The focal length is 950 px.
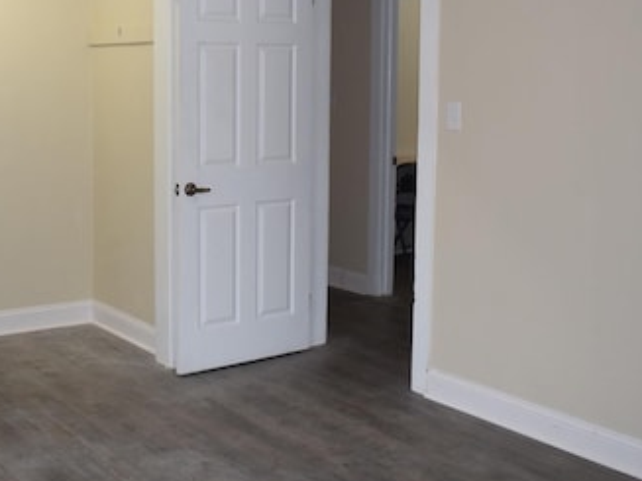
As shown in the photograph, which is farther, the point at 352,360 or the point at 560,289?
the point at 352,360

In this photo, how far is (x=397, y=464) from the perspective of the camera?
381 cm

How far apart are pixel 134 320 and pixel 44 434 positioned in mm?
1422

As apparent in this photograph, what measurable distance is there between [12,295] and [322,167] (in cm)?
197

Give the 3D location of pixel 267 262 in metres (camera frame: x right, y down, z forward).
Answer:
(-0.28, 0.11, 4.98)

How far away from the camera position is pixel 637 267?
3.72 m

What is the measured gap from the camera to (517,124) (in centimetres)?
408

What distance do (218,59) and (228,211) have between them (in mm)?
763

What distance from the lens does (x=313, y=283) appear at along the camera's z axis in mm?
5243

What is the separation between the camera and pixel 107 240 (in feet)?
18.2

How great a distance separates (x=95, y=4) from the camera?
5.43 m

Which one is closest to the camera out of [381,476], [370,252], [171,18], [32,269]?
[381,476]

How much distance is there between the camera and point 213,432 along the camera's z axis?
403 centimetres

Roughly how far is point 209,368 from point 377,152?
2.33 metres

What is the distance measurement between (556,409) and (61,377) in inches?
91.3

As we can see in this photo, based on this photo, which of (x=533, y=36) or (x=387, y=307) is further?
(x=387, y=307)

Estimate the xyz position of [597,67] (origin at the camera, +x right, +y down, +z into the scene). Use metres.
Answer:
(1.06, -0.67, 3.76)

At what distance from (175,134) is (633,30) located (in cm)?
213

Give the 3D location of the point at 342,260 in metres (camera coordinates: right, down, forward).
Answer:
(0.15, 0.14, 6.83)

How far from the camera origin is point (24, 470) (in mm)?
3578

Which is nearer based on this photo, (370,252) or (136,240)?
(136,240)

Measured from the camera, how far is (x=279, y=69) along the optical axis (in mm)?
4859

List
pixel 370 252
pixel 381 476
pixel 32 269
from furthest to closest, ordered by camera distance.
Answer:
pixel 370 252, pixel 32 269, pixel 381 476
